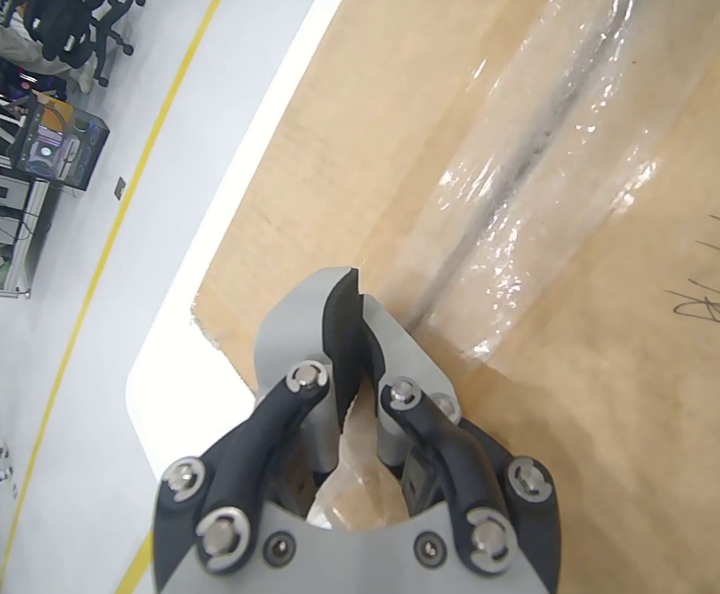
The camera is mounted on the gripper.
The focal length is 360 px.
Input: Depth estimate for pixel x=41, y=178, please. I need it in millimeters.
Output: 2216
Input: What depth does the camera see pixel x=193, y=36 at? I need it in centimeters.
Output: 183.4
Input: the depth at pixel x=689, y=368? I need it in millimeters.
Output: 83
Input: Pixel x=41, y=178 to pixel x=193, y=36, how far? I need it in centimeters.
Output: 141.0
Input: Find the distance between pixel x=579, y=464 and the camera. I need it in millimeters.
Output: 94
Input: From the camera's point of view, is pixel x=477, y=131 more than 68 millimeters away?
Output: Yes
